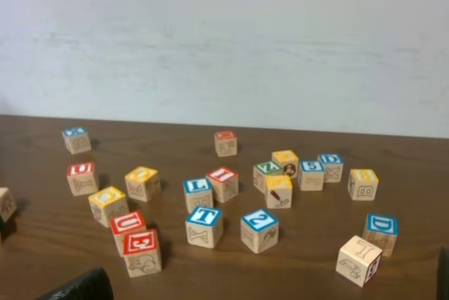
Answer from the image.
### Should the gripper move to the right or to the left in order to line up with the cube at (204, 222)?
left

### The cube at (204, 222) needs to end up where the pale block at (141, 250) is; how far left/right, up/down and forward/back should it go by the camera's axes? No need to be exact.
left: 5 cm, then down: 2 cm, then back: 4 cm

